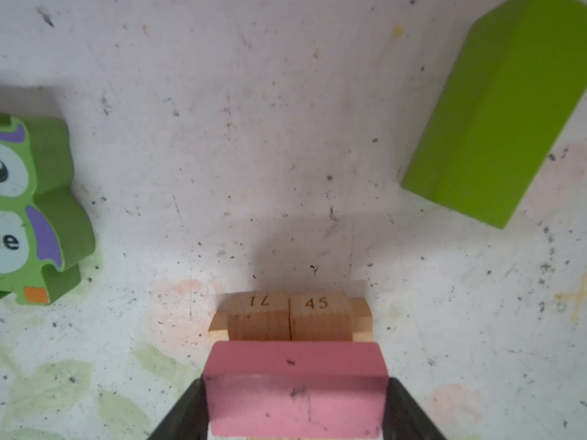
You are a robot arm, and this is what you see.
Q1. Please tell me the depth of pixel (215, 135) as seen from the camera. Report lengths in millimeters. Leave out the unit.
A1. 114

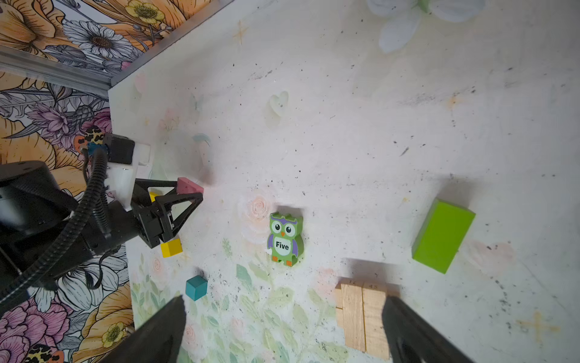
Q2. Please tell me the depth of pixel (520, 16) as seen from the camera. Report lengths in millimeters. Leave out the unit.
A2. 176

